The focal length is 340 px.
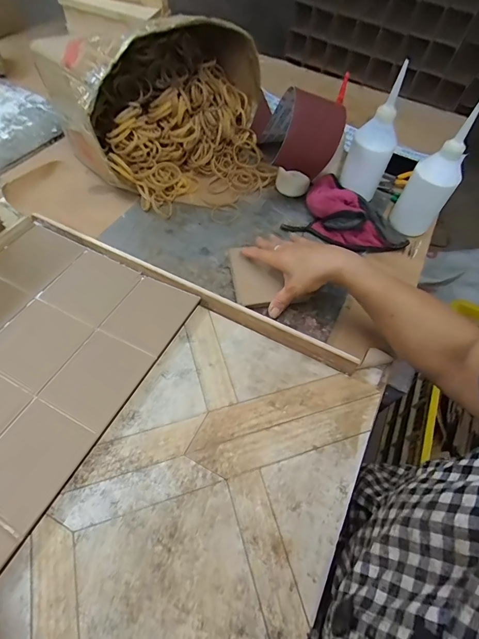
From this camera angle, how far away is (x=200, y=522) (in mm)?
350

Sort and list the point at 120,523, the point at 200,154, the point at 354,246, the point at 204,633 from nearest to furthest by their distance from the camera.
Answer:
the point at 204,633 → the point at 120,523 → the point at 354,246 → the point at 200,154

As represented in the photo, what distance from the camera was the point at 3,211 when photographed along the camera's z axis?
56.3 centimetres

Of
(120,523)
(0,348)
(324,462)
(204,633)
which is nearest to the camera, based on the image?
(204,633)

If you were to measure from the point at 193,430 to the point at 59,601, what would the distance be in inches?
7.59

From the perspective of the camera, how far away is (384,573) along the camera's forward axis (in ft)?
0.813

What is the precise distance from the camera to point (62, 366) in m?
0.432

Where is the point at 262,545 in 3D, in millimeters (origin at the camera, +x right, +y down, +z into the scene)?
(23, 230, 343)

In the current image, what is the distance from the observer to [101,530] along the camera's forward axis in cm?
34.3

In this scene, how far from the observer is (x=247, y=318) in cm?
46.8

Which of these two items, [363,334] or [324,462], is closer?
[324,462]

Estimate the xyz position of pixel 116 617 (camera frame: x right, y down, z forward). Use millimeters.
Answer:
(-113, 273, 309)

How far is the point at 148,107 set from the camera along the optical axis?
585 mm

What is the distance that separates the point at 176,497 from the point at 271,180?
552 millimetres

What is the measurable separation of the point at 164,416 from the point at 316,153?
0.436 meters

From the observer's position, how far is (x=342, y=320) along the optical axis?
50.1cm

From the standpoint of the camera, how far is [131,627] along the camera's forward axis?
0.306m

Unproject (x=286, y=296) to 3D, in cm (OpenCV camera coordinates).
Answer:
(6.3, -3.2, 45.5)

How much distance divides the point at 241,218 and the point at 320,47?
1471 millimetres

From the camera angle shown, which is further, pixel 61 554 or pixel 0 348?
pixel 0 348

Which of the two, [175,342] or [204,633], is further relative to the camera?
[175,342]

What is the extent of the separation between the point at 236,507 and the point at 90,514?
0.152 m

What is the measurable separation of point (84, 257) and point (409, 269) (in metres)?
0.526
